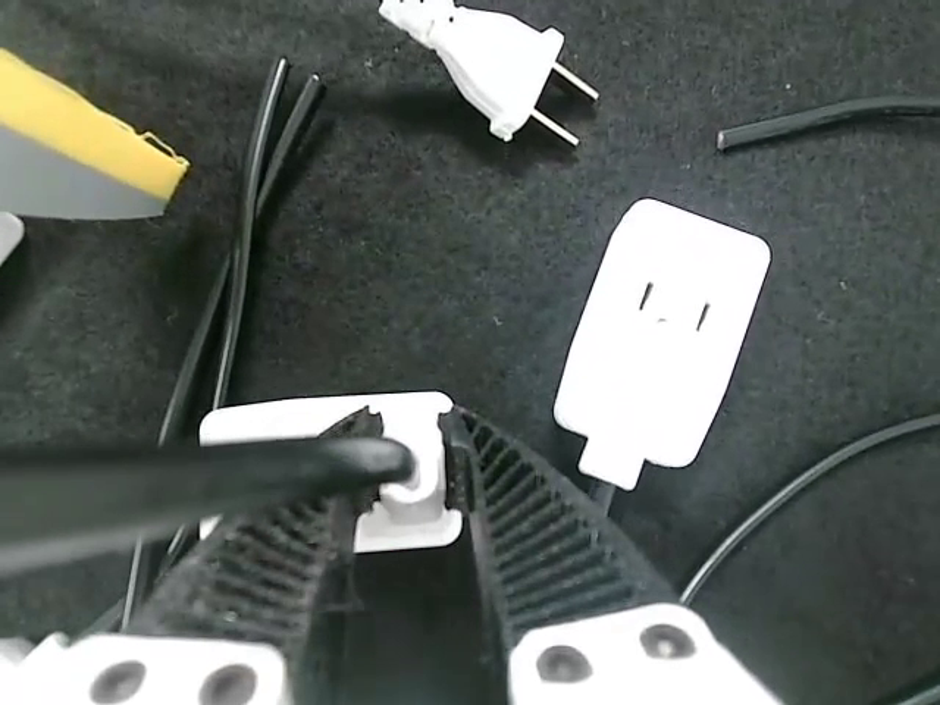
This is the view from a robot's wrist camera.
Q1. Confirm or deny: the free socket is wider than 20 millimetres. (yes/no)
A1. yes

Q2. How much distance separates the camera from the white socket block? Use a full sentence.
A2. The photo places the white socket block at a depth of 129 millimetres.

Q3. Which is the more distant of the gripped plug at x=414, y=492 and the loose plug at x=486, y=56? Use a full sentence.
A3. Checking the gripped plug at x=414, y=492 against the loose plug at x=486, y=56, the farther from the camera turns out to be the loose plug.

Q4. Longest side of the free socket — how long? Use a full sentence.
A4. Measured along its longest side, the free socket is about 56 millimetres.

